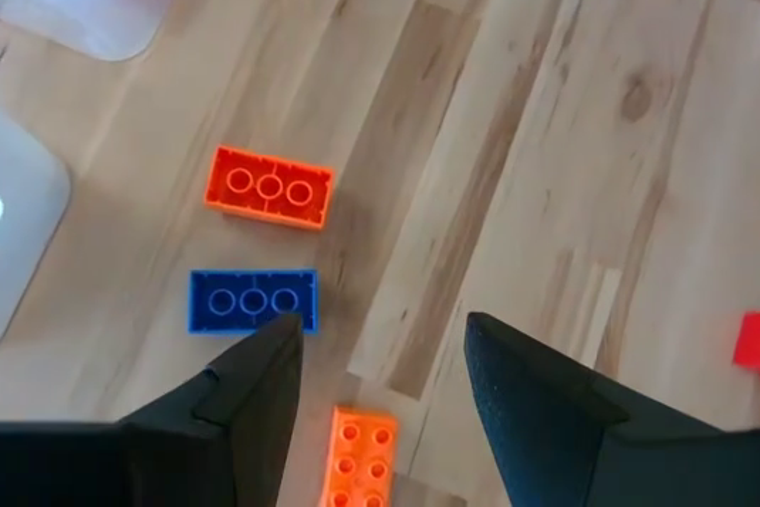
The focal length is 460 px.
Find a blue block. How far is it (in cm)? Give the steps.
Position in the image: (237, 298)
Opposite edges: (189, 301), (317, 301)
Size in the image = 317 - 189 = 128 px
True size: about 6.5 cm
Distance from the camera = focal length * true size / size in the image = 460 * 6.5 / 128 = 23.4 cm
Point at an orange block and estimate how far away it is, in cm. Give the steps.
Position in the image: (266, 188)
Opposite edges: (210, 176), (328, 201)
Size in the image = sqrt((328 - 210)^2 + (201 - 176)^2) = 121 px
True size: about 6.4 cm
Distance from the camera = focal length * true size / size in the image = 460 * 6.4 / 121 = 24.3 cm
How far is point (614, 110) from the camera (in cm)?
28.6
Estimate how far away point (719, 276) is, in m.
0.276
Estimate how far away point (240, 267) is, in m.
0.258
